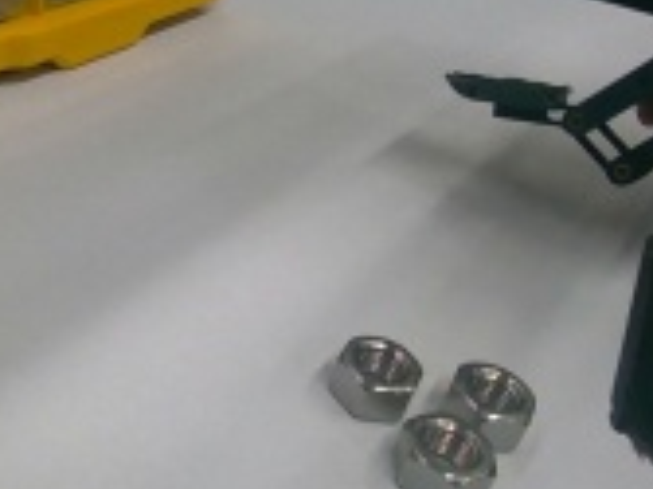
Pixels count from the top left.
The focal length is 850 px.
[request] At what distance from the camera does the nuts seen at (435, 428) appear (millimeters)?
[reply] 223 millimeters
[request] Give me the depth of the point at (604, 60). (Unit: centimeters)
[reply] 50.9 centimeters
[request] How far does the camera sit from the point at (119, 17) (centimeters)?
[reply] 37.2 centimeters
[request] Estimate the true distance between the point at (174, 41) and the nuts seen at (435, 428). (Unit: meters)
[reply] 0.254 meters
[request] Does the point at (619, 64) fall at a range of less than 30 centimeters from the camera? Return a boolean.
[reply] false
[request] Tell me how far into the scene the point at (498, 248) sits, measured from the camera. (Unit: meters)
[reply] 0.327 meters
